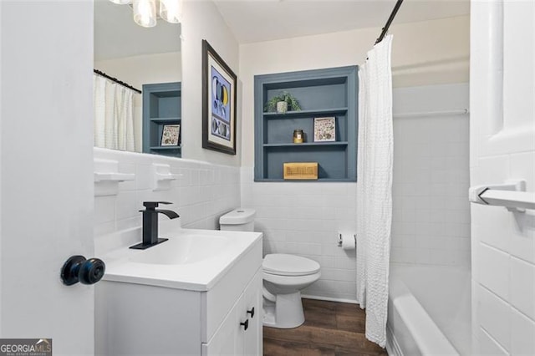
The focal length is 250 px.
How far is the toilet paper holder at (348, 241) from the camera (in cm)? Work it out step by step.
Edge pixels: (337, 241), (356, 241)
Physical size ≈ 16.0 cm
Size in pixels = 356 - 337 = 19 px
Depth = focal length × physical size / size in pixels = 250 × 16.0 / 19 = 210.5 cm
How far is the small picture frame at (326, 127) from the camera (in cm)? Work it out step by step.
Edge pixels: (324, 117), (324, 142)
Physical size ≈ 23.6 cm
Size in pixels = 142 - 117 = 25 px
Depth = focal length × physical size / size in pixels = 250 × 23.6 / 25 = 236.0 cm
